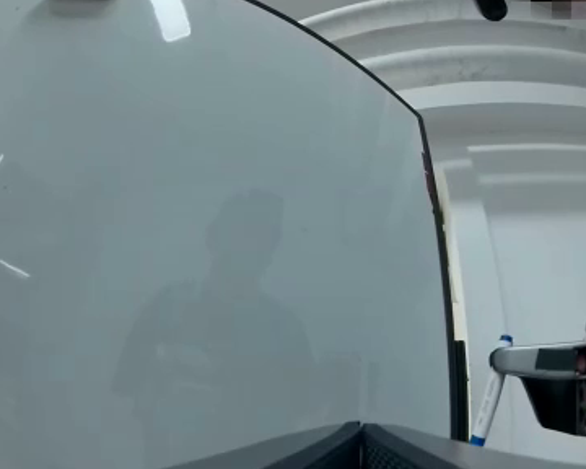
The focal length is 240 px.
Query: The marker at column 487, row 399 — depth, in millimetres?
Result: roughly 148 mm
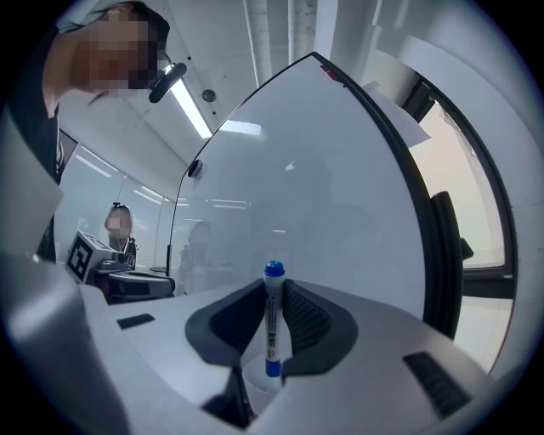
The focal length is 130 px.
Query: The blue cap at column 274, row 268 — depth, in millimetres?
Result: roughly 104 mm
